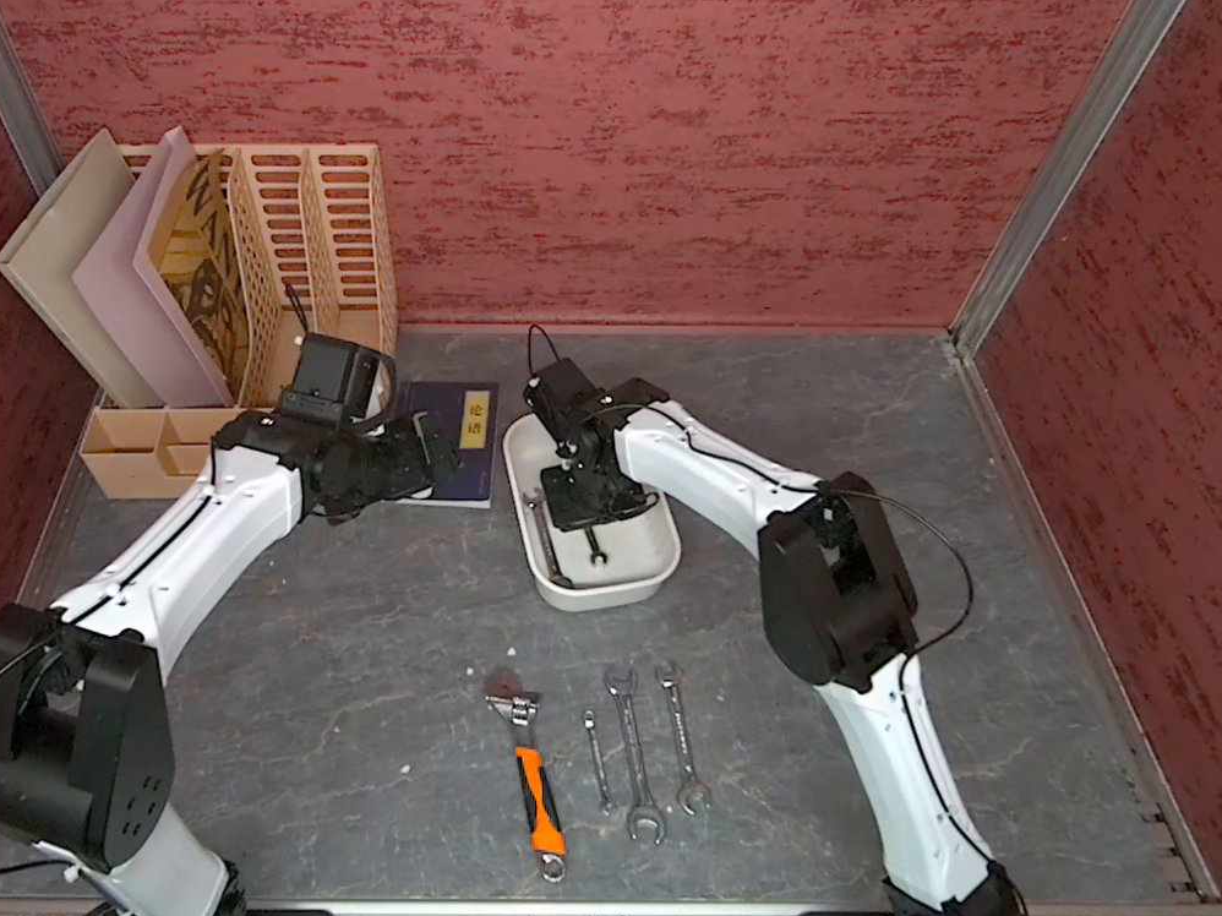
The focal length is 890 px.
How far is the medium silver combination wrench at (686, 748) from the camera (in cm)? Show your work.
Physical span ≈ 13.4 cm
Opposite edges: (675, 677), (698, 818)
Apparent span = sqrt((698 - 675)^2 + (818 - 677)^2) = 143 px
Distance from the camera = focal length * physical span / apparent span = 890 * 13.4 / 143 = 83.4 cm
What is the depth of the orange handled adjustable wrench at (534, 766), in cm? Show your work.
Physical span ≈ 20.1 cm
Opposite edges: (502, 664), (566, 868)
Apparent span = sqrt((566 - 502)^2 + (868 - 664)^2) = 214 px
Distance from the camera = focal length * physical span / apparent span = 890 * 20.1 / 214 = 83.6 cm
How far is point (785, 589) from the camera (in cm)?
60.3
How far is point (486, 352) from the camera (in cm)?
121.4
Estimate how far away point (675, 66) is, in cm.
96.4
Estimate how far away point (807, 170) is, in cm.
106.8
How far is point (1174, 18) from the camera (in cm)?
89.3
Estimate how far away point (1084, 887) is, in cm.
80.0
